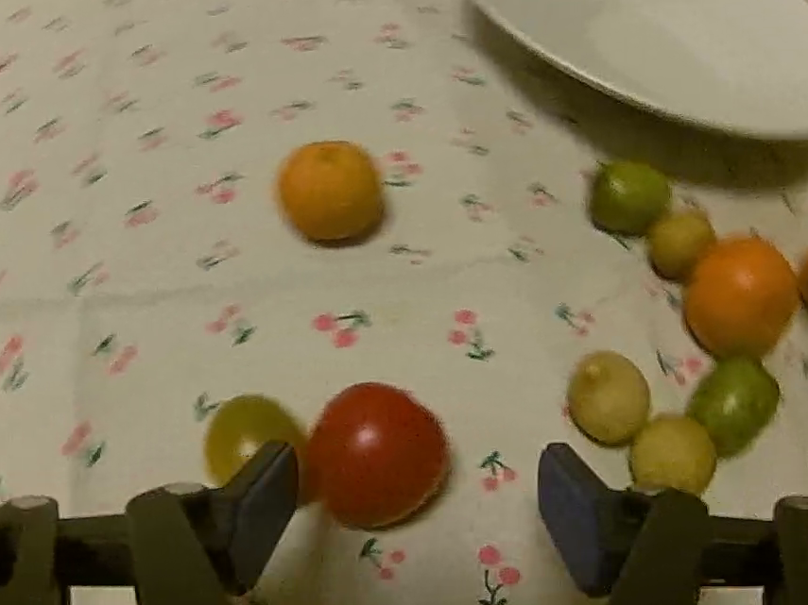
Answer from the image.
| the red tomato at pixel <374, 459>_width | 4 cm. |
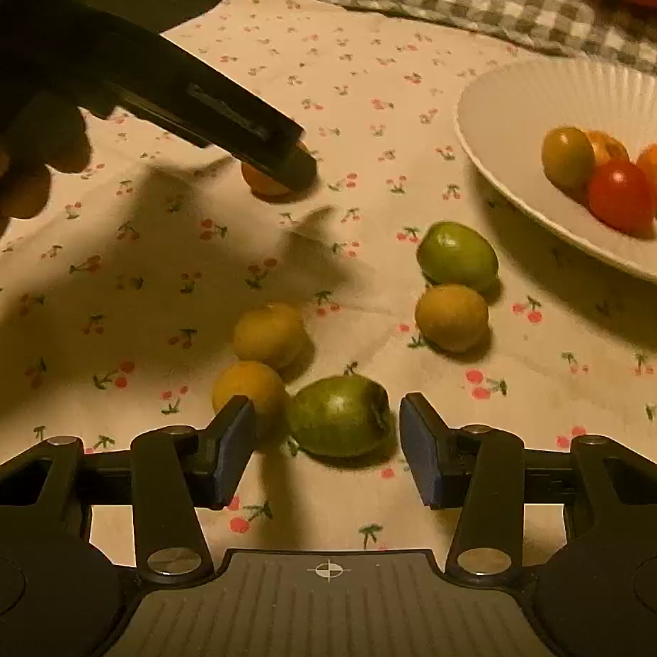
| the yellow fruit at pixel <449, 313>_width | 3 cm. |
